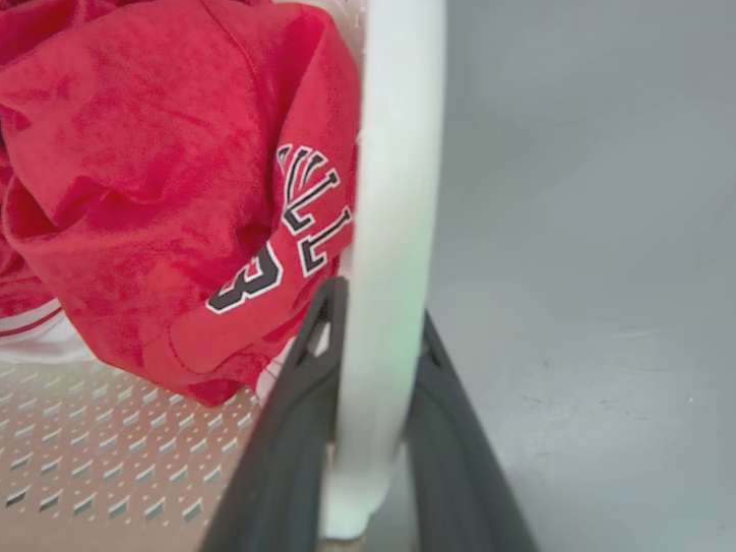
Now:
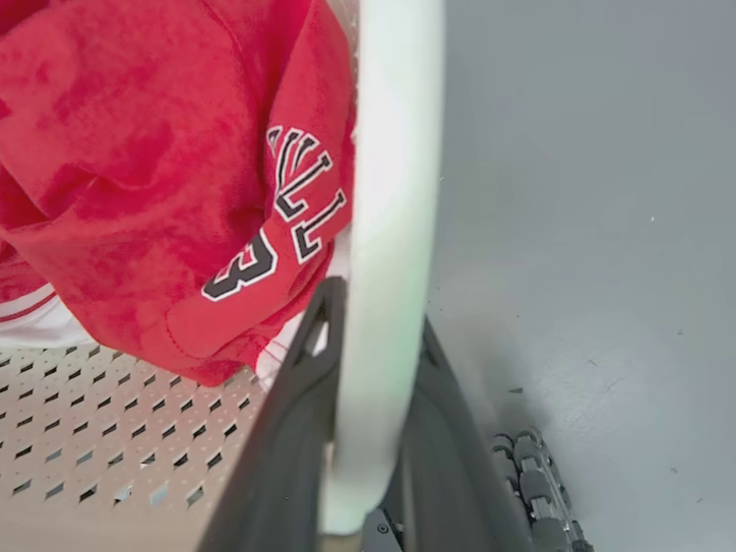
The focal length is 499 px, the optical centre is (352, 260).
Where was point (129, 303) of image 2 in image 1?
moved
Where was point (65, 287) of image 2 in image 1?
moved
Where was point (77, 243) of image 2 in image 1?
moved
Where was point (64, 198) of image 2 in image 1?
moved
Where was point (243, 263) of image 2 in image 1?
moved
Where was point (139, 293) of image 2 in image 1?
moved
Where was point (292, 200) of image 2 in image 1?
moved
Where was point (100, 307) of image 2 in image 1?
moved
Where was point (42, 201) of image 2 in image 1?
moved
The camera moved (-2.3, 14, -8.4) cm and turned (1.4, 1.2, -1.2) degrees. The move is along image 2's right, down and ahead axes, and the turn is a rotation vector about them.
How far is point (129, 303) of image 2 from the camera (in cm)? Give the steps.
Same point in image 1: it moved, so can't triangulate
Depth by eye ≈ 18.9 cm
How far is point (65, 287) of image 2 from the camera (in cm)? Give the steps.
Same point in image 1: it moved, so can't triangulate
Depth by eye ≈ 18.6 cm
